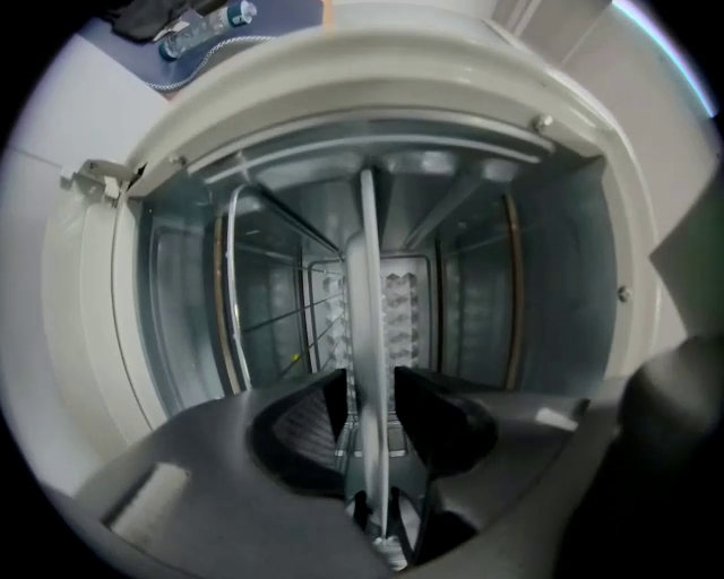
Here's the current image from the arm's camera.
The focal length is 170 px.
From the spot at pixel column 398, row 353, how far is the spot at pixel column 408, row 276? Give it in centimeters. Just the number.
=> 12.5
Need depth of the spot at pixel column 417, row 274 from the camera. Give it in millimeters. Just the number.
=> 257
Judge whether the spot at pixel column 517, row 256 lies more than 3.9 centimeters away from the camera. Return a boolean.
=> true
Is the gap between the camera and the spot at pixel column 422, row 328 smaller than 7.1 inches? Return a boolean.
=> false
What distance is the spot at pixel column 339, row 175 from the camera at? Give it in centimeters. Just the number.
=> 6.9
